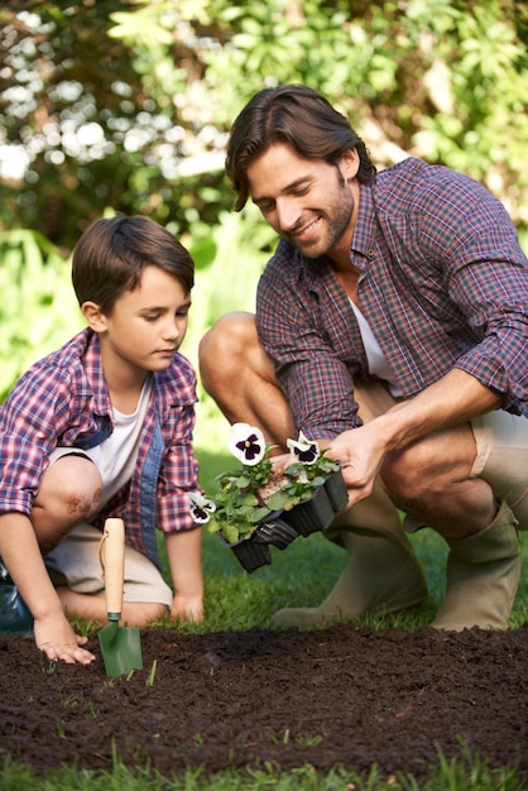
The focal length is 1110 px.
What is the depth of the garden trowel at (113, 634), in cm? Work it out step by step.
Endpoints: (106, 520), (128, 676)
Real span ≈ 32.4 cm
Span in the image = √((128 - 106)² + (676 - 520)²) = 158 px
Distance from the camera = focal length × real span / span in the image = 1110 × 32.4 / 158 = 227.6 cm
